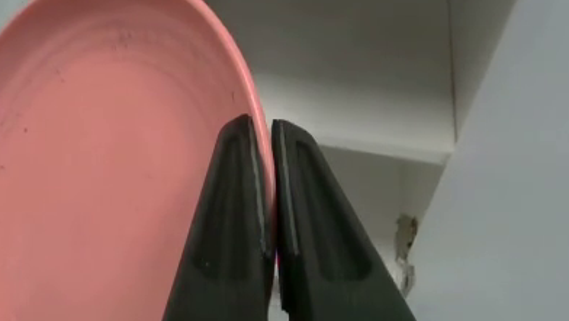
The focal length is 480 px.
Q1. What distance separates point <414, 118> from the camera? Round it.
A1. 52 centimetres

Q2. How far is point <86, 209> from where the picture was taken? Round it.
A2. 16 centimetres

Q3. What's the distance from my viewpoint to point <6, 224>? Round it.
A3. 18 centimetres

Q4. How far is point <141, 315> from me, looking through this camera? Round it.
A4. 14 centimetres

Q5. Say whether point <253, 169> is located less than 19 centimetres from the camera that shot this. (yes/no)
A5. yes

